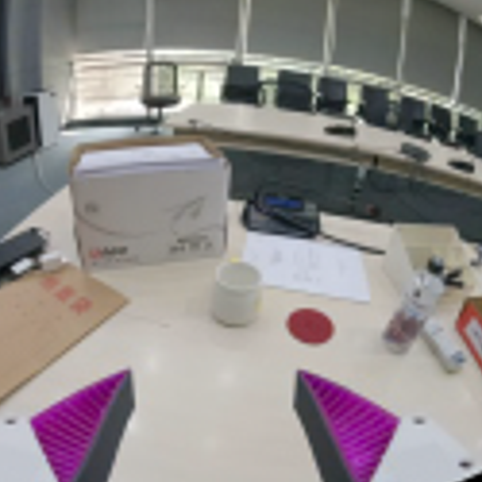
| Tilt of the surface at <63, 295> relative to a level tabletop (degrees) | 1 |
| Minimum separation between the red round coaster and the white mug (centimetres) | 6.6 |
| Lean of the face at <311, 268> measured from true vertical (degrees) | 89 |
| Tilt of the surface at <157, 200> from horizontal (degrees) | 90 |
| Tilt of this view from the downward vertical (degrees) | 58 |
